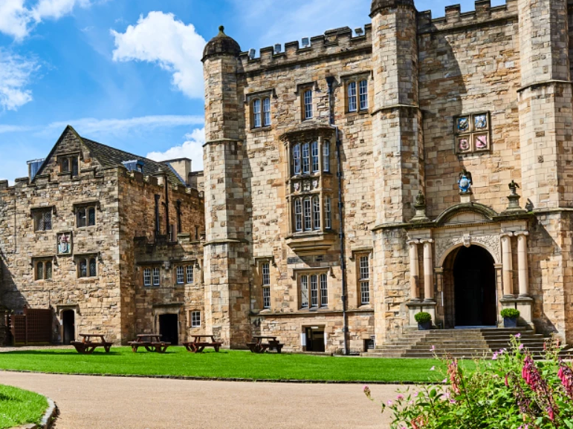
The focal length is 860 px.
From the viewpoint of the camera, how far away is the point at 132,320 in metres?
39.9

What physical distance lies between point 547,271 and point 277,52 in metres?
12.8

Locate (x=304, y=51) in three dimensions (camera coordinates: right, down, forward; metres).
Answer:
(0.64, -6.28, 33.30)

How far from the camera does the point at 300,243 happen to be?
32818 millimetres

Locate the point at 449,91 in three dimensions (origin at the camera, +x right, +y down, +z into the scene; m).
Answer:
(5.68, -4.37, 31.36)

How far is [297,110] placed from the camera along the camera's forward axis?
3345 centimetres

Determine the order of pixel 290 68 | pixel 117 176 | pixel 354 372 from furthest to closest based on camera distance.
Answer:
1. pixel 117 176
2. pixel 290 68
3. pixel 354 372

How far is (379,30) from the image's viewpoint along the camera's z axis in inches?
1230

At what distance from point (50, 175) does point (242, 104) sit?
12535 mm

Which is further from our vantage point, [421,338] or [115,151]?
[115,151]

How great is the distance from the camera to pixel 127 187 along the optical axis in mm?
40304

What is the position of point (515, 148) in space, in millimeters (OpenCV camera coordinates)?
(7671, -2276, 30431)

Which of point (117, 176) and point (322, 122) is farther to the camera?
point (117, 176)

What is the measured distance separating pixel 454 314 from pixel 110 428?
22465 mm

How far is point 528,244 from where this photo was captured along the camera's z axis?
29.1 metres

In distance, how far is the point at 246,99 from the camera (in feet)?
112

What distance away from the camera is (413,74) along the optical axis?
3125cm

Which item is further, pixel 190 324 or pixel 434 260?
pixel 190 324

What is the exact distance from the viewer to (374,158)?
3145cm

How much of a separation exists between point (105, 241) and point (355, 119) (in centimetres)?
1391

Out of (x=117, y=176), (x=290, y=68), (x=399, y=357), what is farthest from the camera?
(x=117, y=176)

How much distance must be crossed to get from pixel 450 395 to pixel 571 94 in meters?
23.5

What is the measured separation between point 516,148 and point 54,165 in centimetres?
2217
